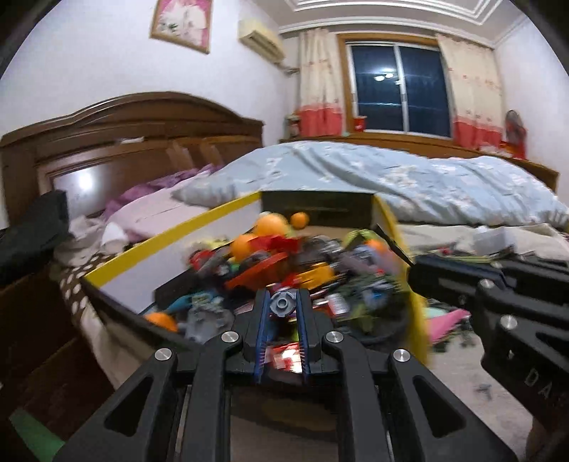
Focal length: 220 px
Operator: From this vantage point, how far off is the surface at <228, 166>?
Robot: Maybe 39.7 in.
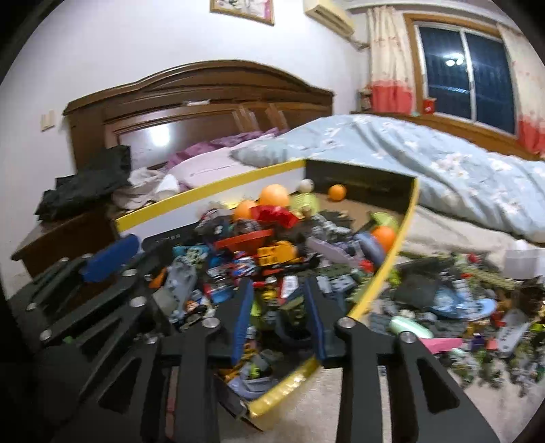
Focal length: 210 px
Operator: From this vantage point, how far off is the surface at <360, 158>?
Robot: Maybe 24.8 in.
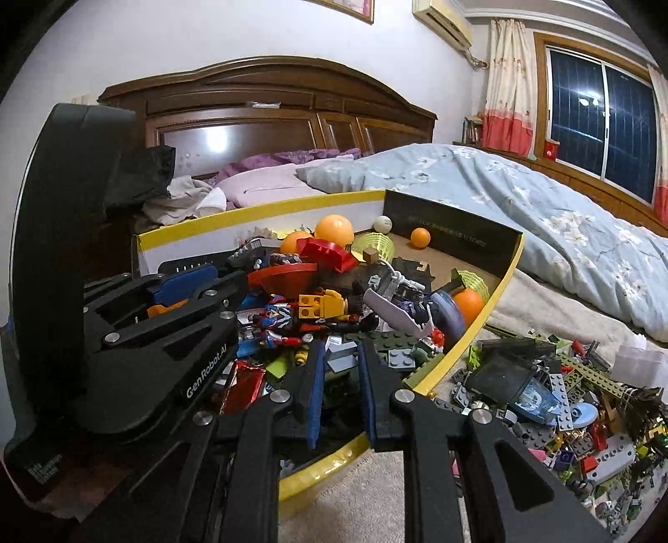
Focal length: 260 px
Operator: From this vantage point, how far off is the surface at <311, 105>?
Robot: Maybe 40.4 in.
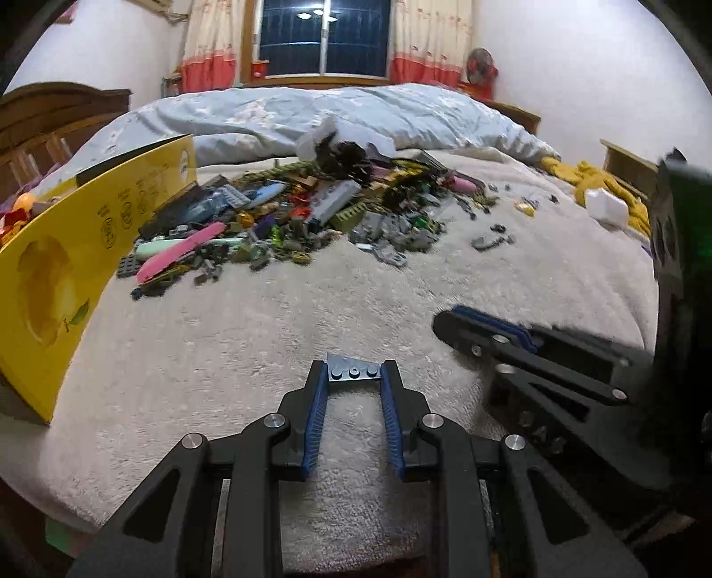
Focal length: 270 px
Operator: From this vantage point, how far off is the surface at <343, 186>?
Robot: Maybe 9.3 in.
